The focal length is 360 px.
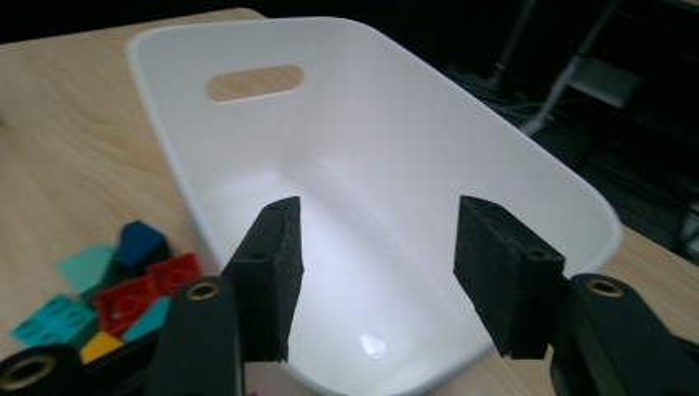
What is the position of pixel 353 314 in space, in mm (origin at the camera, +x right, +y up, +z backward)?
(4, -89, -273)

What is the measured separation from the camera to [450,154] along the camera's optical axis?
265 millimetres

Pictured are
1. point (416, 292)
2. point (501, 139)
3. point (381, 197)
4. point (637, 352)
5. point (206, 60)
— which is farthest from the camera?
point (381, 197)

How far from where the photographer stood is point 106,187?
32.2cm

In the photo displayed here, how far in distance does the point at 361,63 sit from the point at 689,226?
6.295 feet

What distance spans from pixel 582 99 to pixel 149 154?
86.98 inches

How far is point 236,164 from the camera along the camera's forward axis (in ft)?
1.10

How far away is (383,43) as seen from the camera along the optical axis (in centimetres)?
29.5

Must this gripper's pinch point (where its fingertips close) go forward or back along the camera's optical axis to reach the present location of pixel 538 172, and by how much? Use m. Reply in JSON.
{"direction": "forward", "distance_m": 0.101}

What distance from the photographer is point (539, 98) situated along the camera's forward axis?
6.885 feet

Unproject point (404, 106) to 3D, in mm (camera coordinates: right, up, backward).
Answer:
(46, 75, -292)

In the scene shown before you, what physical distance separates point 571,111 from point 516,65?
407mm

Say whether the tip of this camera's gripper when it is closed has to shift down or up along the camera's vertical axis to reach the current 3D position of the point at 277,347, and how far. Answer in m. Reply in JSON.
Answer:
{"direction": "down", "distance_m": 0.023}

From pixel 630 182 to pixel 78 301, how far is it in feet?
6.97

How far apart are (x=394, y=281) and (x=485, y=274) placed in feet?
0.73

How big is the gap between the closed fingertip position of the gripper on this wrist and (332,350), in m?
0.17

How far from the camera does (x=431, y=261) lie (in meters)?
0.30

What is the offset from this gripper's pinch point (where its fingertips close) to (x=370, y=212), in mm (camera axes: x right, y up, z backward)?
(11, -7, -229)

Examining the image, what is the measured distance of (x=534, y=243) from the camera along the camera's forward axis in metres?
0.07

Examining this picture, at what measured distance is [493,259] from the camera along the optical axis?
7.9cm

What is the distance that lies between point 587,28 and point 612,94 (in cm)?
41.8

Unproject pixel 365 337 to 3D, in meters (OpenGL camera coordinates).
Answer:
(0.012, -0.102, -0.262)

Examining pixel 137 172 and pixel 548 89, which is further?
pixel 548 89

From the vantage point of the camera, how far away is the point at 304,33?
0.974 ft

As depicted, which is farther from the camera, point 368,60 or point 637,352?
point 368,60

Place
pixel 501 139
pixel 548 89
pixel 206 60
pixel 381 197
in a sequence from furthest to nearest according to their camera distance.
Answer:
pixel 548 89 → pixel 381 197 → pixel 206 60 → pixel 501 139

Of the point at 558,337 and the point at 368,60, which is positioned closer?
the point at 558,337
